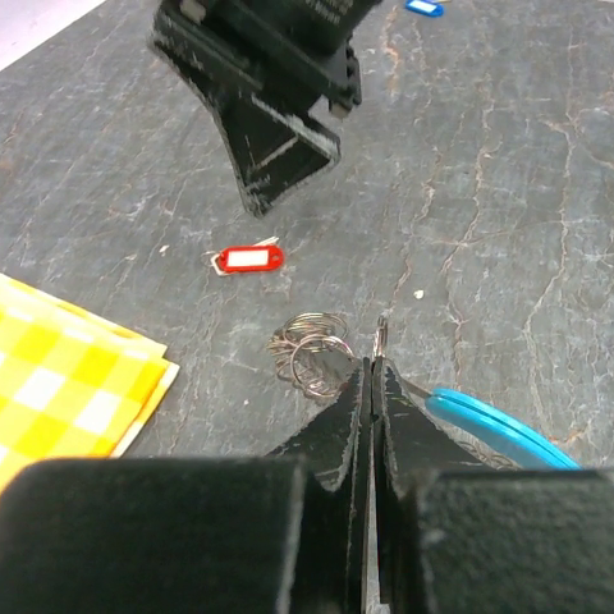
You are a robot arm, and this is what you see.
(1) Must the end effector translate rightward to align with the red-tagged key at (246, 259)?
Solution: no
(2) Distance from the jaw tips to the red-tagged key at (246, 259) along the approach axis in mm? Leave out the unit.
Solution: 186
